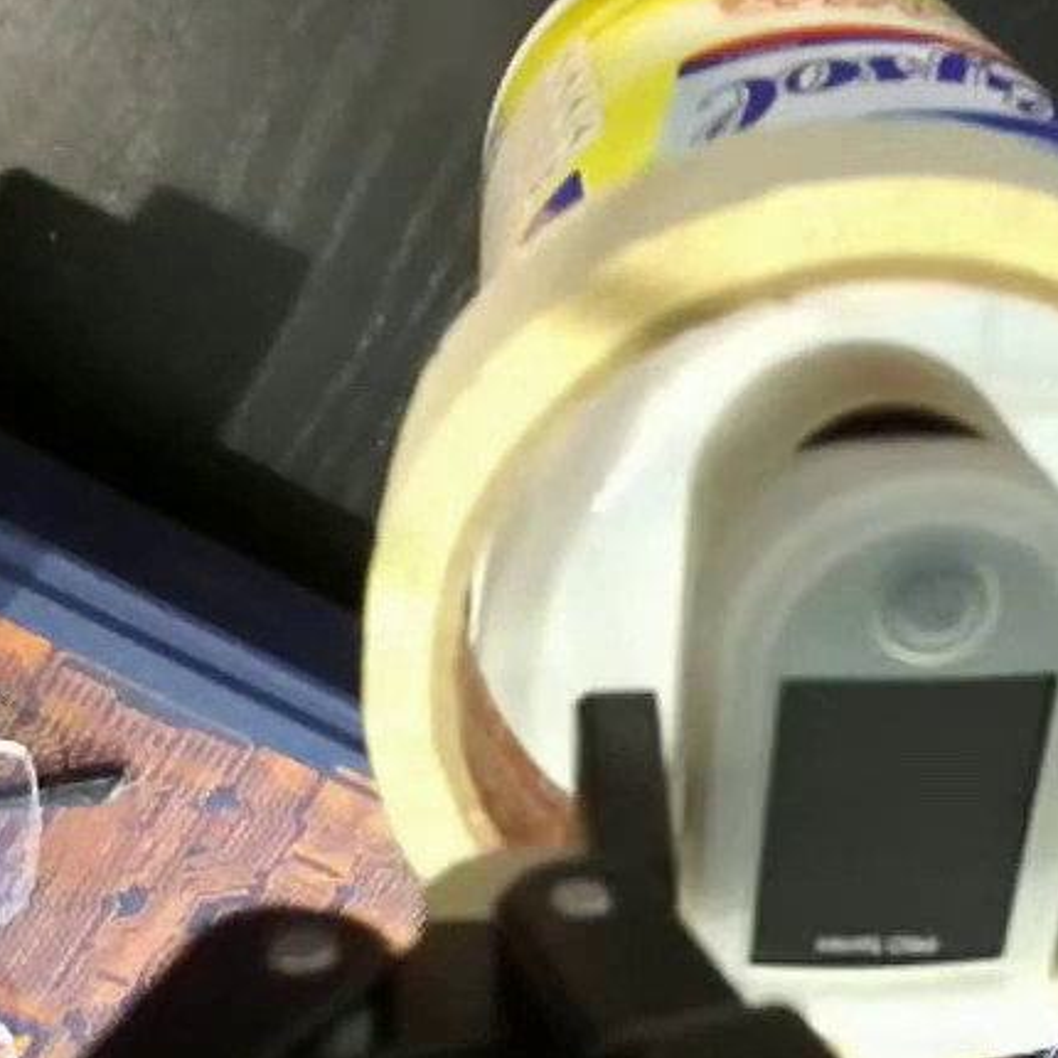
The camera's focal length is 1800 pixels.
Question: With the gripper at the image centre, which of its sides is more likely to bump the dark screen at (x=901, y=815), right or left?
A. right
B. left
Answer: A. right

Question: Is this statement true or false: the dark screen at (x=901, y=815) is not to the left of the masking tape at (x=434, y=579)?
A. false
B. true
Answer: B. true

